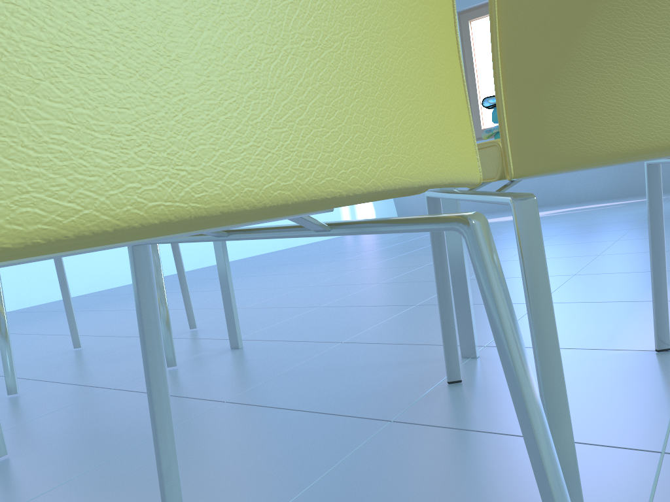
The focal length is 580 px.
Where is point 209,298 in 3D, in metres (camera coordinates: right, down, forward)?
(-0.54, 0.20, 2.50)

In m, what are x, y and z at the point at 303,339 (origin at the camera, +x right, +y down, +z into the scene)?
(-0.08, 0.22, 1.47)

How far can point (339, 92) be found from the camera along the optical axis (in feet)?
0.72

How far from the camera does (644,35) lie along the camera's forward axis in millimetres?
526

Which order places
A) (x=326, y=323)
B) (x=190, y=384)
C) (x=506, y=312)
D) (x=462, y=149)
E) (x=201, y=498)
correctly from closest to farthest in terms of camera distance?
(x=462, y=149) < (x=506, y=312) < (x=201, y=498) < (x=190, y=384) < (x=326, y=323)

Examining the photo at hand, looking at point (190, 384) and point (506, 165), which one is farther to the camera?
point (190, 384)

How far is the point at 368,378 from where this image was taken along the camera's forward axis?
1076 mm

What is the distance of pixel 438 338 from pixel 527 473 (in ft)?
2.08

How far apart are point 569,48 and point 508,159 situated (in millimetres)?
112

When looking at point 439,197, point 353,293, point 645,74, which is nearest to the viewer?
point 645,74

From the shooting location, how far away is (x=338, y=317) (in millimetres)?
1676

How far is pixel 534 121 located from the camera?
54 centimetres

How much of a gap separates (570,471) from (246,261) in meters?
3.70

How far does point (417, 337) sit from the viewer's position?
1324 millimetres

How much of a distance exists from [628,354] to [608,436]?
0.34 m

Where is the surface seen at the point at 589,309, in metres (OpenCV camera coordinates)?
(0.59, 0.14, 1.35)

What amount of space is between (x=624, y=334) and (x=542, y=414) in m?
0.87

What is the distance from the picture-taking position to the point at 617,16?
0.52 metres

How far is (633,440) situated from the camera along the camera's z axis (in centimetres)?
69

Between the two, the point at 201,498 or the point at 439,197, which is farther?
the point at 439,197

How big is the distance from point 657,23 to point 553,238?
95.4 inches

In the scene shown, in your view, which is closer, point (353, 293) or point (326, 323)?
point (326, 323)

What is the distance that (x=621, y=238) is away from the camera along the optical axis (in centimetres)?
246
